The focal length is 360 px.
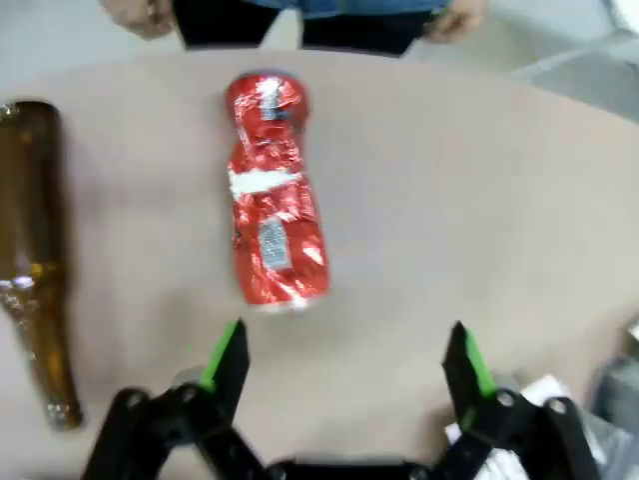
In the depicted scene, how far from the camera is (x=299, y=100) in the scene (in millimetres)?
193

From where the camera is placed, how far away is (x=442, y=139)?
27.2 centimetres

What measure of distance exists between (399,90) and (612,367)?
0.439m

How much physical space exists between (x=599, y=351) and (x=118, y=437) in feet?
1.649

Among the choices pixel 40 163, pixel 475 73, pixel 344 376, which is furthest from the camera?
pixel 475 73

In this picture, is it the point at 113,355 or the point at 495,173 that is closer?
the point at 113,355

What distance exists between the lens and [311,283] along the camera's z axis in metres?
0.193

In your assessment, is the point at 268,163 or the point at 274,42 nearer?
the point at 268,163

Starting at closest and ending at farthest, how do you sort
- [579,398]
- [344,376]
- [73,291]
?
[73,291], [344,376], [579,398]

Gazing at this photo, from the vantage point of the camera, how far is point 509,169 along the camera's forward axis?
0.295 metres

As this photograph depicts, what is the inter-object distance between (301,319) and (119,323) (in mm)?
122

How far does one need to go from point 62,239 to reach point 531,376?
1.369 ft

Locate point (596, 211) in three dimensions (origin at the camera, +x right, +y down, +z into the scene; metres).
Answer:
(0.330, -0.040, 0.341)

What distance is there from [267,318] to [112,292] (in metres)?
0.104

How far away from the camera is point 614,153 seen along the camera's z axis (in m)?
0.362

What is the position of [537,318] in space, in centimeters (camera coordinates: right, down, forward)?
(21.5, 7.2, 30.8)

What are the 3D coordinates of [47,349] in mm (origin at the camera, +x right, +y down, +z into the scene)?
(-157, 60, 160)

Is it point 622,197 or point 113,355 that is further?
point 622,197

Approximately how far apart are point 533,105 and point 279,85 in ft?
0.909

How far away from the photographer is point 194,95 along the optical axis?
0.218 m

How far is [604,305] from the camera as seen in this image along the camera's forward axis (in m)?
0.350

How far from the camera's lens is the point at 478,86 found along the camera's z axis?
285 mm

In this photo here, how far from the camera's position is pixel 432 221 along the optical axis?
26.9 cm
